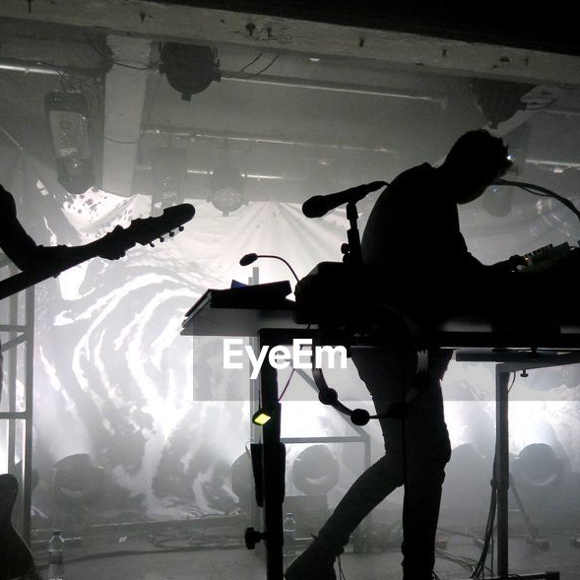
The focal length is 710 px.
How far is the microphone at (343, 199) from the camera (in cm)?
181.0
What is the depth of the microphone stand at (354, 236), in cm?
179.9
